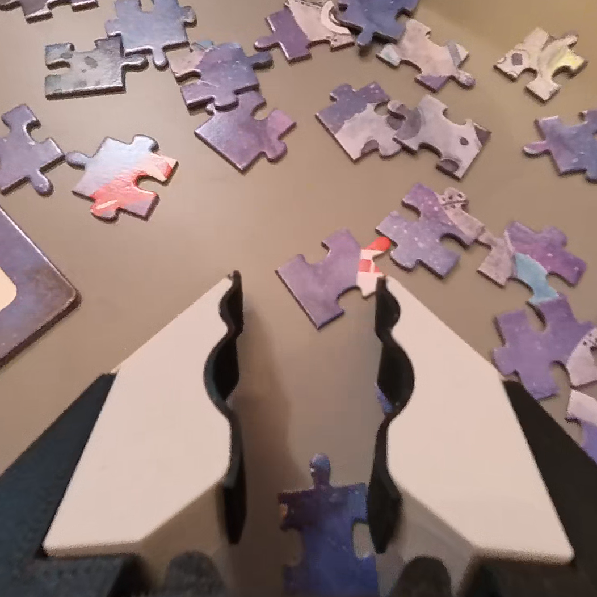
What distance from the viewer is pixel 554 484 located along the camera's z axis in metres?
0.069

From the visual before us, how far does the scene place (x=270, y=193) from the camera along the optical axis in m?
0.179

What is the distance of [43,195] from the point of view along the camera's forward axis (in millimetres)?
177

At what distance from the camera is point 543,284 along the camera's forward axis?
0.537ft

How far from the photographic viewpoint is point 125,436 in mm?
78

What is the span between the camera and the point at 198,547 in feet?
0.225

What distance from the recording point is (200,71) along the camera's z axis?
0.197 meters

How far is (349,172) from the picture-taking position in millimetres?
182

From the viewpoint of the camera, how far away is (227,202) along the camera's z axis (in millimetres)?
177
